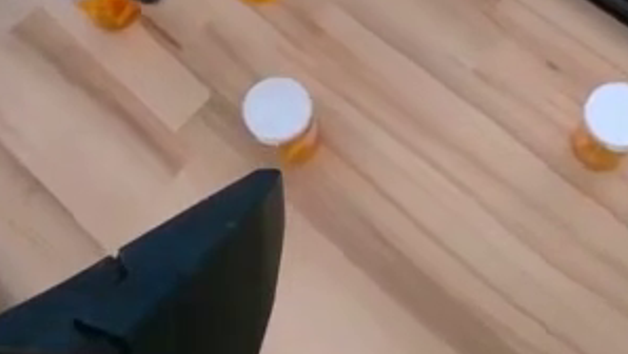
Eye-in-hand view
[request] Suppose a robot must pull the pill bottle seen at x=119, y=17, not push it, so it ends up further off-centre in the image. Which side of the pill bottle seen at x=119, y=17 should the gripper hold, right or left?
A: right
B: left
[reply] B
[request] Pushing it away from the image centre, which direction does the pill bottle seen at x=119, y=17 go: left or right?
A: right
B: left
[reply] B
